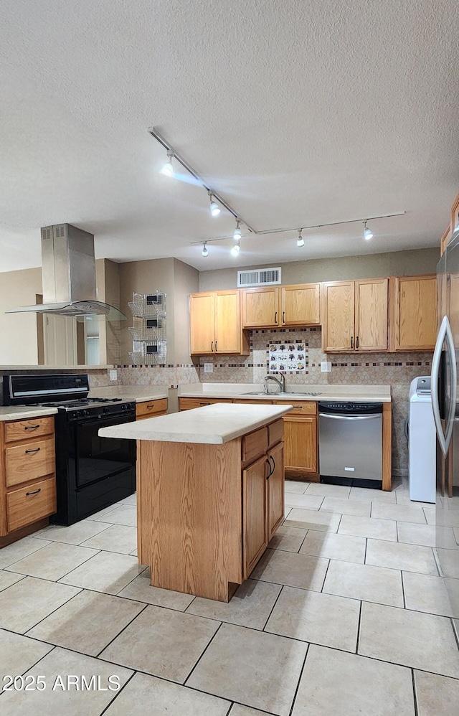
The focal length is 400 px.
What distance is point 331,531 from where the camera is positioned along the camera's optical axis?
2.92 metres

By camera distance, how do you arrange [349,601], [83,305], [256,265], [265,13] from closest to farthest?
1. [265,13]
2. [349,601]
3. [83,305]
4. [256,265]

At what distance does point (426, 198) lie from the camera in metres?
2.97

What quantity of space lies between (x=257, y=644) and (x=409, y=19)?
2.51 m

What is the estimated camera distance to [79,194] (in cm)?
291

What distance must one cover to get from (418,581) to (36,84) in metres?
3.11

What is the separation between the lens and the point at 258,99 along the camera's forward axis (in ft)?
6.09

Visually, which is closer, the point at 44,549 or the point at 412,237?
the point at 44,549

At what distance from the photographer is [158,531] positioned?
86.4 inches

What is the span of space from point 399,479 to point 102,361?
3518 mm

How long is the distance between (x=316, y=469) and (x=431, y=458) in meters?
1.07

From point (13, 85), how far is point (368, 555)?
3.13m

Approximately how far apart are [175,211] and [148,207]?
0.22 m

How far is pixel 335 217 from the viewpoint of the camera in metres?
3.41

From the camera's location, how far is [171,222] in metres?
3.48

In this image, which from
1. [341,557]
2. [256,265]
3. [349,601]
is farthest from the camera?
[256,265]

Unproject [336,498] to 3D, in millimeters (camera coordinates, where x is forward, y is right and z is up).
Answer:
(3664, 972, -1271)

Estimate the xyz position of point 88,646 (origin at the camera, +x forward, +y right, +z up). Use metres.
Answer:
(1.74, -0.61, -1.24)

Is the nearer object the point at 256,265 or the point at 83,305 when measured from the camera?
the point at 83,305

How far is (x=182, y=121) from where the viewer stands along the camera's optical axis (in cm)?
202

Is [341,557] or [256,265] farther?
[256,265]

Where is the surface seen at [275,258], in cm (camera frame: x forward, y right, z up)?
(475, 54, 117)

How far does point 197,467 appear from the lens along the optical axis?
2.11 m
